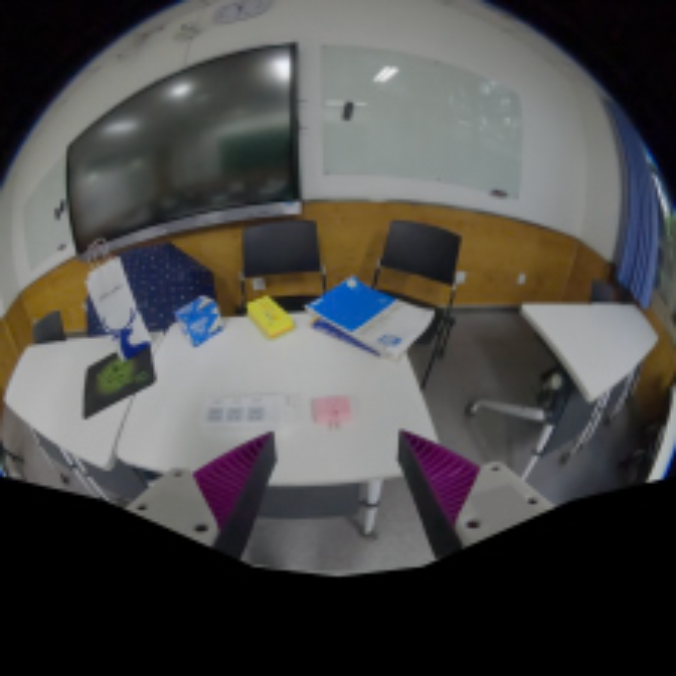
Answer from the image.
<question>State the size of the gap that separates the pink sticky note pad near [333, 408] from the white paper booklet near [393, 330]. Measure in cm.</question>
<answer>15.0</answer>
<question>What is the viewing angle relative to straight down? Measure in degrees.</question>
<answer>50</answer>
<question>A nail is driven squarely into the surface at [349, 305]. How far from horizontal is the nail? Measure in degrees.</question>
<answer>87</answer>
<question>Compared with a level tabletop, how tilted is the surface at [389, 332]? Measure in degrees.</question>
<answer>7</answer>
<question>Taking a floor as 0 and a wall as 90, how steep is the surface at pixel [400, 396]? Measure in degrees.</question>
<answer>0</answer>
